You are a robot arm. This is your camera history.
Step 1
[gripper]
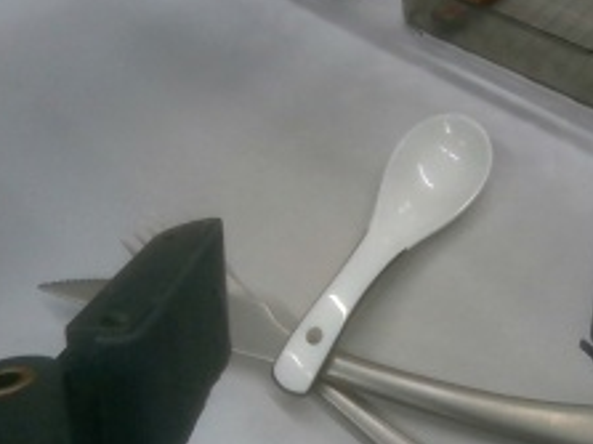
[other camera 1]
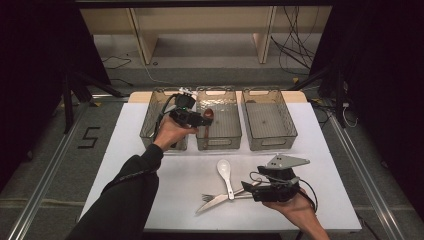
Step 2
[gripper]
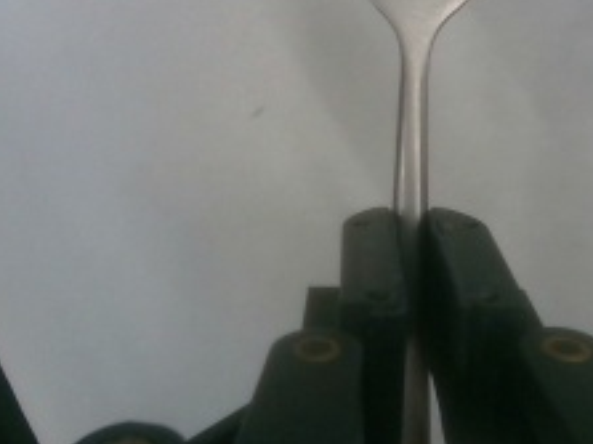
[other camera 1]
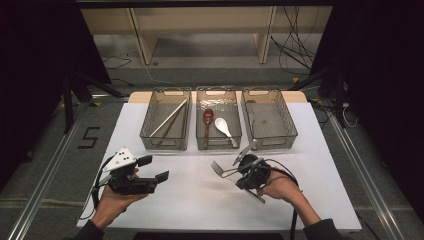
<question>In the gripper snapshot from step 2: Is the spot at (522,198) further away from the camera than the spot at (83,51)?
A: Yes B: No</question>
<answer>B</answer>
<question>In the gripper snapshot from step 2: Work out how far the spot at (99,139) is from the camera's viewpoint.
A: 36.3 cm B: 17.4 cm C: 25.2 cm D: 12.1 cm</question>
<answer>B</answer>
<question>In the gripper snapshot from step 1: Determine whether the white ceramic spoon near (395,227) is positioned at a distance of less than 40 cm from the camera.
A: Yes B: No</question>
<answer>A</answer>
